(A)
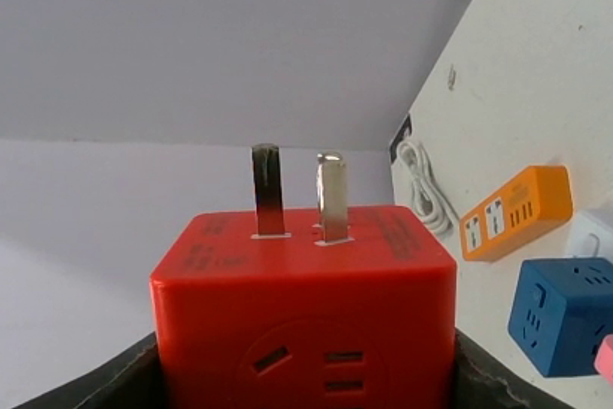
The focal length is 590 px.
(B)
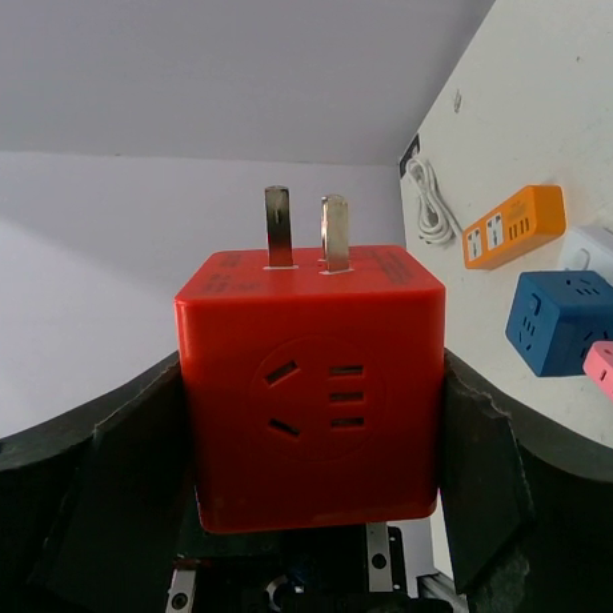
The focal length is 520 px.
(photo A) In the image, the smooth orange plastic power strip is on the right.
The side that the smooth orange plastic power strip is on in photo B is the right.
